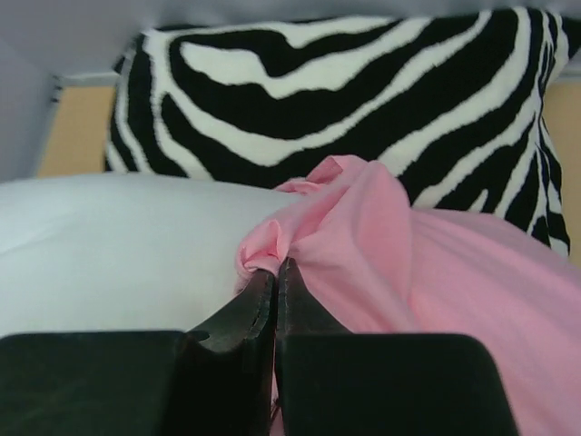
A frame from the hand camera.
Prompt: Would the point at (118, 236) be more than 0.2 meters from the camera in this shot? True or false?
Response: True

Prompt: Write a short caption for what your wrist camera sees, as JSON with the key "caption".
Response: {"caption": "Black gripper fingers at pink and white fabric, with a zebra-striped item behind"}

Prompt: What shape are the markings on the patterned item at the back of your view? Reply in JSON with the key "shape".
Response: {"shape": "wavy stripes"}

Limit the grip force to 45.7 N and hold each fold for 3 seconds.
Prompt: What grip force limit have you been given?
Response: 45.7 N

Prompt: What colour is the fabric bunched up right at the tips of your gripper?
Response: Pink

